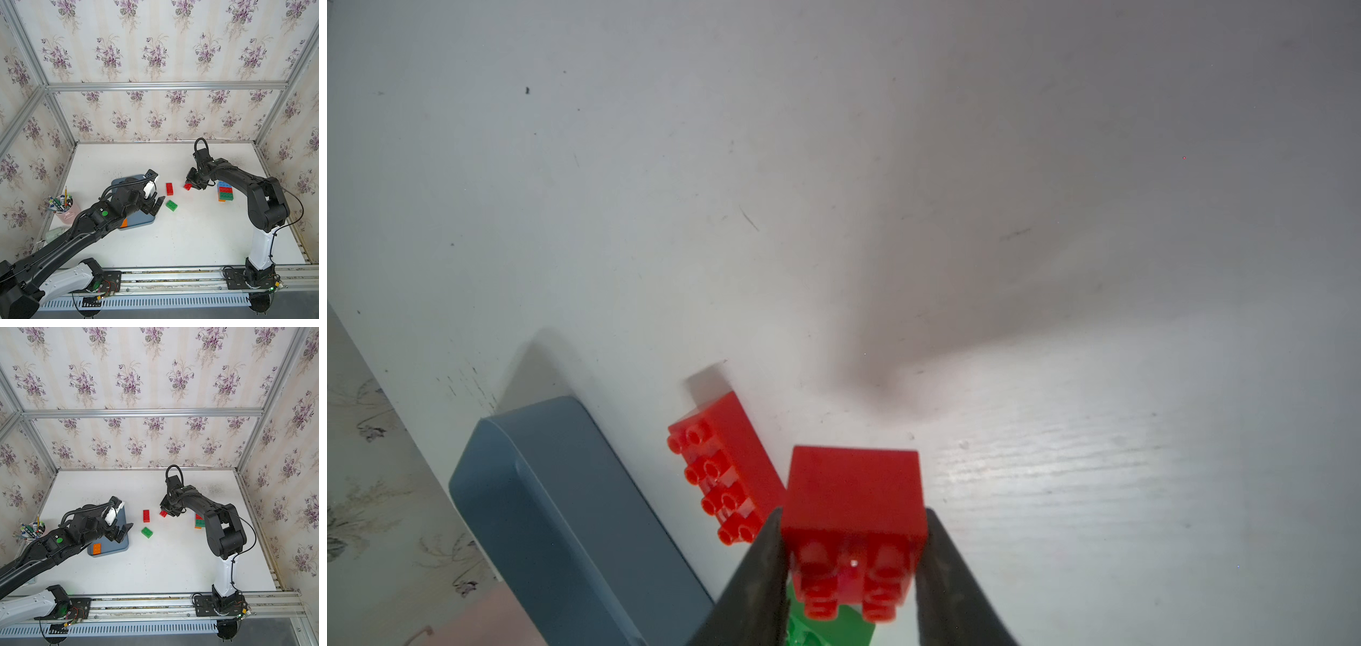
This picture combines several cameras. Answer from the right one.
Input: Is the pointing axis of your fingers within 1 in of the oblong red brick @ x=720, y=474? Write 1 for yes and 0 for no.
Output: 0
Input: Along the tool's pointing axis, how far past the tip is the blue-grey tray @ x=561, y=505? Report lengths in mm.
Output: 78 mm forward.
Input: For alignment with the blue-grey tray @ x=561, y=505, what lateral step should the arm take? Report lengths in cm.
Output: Just about 16.5 cm left.
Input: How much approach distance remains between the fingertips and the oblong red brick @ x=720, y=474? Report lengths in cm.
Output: Close to 5.5 cm.
